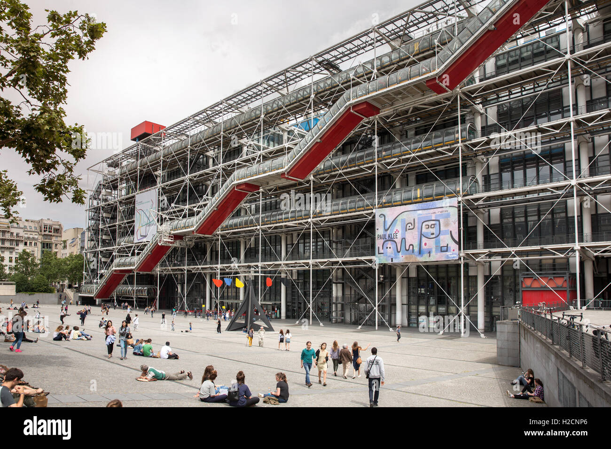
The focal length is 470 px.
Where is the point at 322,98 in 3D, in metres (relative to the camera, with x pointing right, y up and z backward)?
(1.35, 10.23, -38.00)

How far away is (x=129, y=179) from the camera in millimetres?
64500

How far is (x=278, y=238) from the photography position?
44.9m

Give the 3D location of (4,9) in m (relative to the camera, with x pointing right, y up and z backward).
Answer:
(-7.11, 5.09, -11.08)

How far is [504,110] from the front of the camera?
29.3 meters

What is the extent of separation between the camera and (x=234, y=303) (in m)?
47.1

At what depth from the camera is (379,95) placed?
95.2 feet

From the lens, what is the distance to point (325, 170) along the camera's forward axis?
36312mm

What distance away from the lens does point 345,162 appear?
34781 mm

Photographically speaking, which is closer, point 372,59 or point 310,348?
point 310,348

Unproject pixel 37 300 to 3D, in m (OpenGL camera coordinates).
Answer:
(-34.83, -9.88, -61.00)

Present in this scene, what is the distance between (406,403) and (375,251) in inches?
823

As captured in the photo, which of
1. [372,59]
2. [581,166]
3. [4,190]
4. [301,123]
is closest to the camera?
[4,190]

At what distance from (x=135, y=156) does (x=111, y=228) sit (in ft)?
34.3

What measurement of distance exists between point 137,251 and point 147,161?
1104 centimetres

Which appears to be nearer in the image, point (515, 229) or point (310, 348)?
point (310, 348)

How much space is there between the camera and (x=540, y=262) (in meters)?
26.7

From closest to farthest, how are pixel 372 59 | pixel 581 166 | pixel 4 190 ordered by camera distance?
pixel 4 190, pixel 581 166, pixel 372 59

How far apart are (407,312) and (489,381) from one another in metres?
19.1

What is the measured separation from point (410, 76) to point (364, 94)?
3233 mm

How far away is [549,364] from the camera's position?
1061 cm

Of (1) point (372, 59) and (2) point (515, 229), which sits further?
(1) point (372, 59)

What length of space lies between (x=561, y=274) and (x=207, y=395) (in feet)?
65.5
